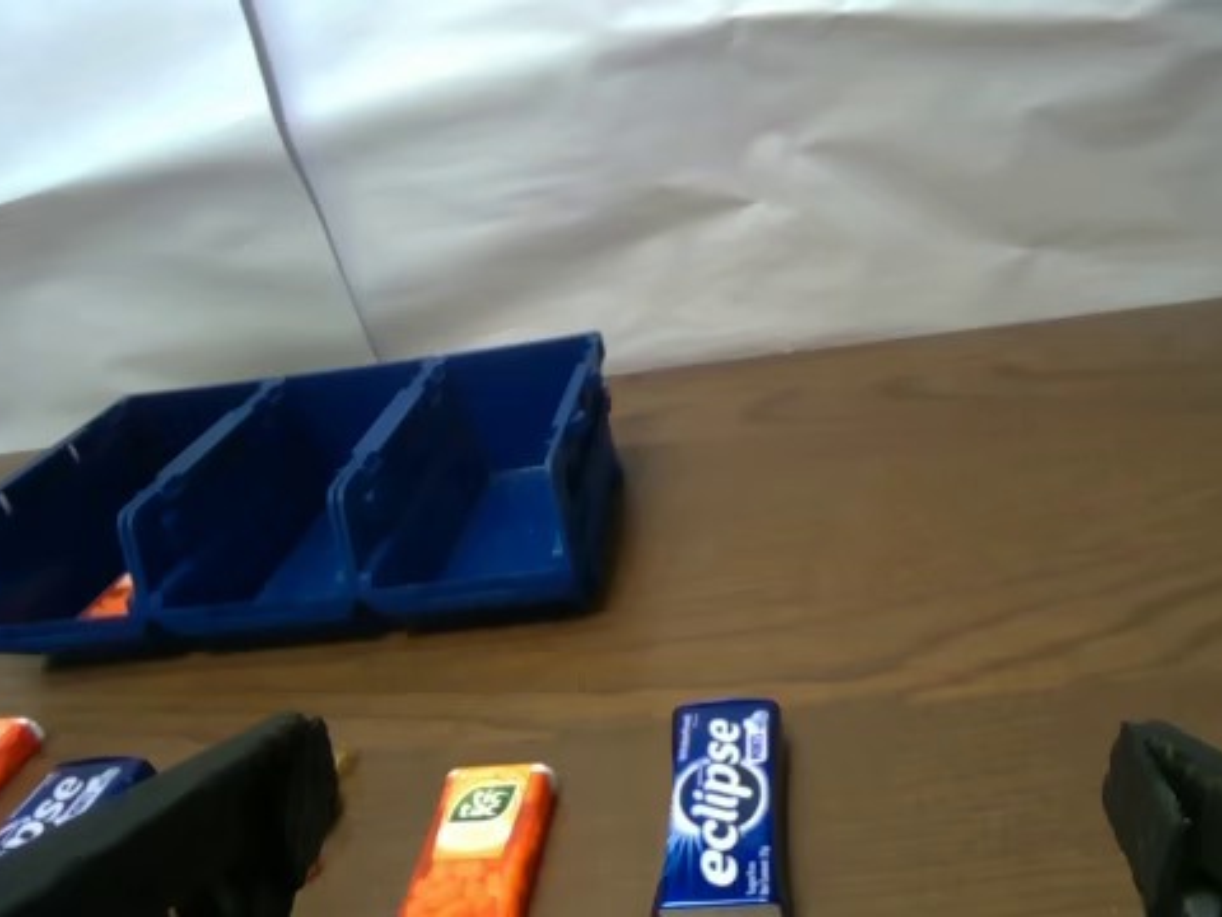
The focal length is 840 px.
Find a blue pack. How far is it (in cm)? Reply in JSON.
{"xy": [724, 869], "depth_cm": 23.9}
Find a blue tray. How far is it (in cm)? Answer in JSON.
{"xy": [436, 436], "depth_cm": 44.6}
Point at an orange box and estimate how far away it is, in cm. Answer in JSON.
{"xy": [492, 818], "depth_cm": 27.6}
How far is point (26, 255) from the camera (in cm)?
58.4
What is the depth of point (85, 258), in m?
0.581
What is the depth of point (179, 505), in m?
0.389
